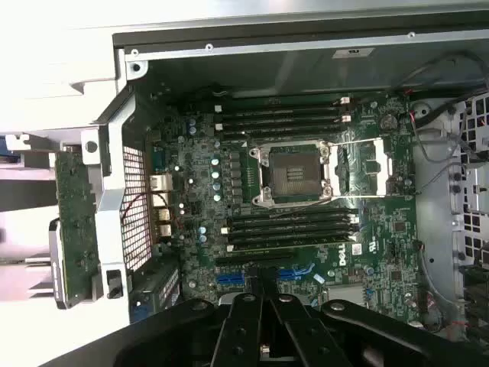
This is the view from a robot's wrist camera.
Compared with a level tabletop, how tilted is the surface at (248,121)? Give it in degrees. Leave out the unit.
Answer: 5
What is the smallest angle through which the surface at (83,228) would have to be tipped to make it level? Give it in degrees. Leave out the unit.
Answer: 88
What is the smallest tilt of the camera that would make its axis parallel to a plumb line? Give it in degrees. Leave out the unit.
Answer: 0
